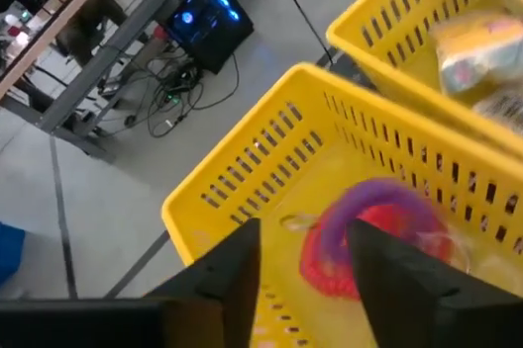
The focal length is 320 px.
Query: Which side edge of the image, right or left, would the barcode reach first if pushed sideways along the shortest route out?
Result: right
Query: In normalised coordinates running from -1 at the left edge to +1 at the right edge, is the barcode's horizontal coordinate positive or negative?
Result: positive
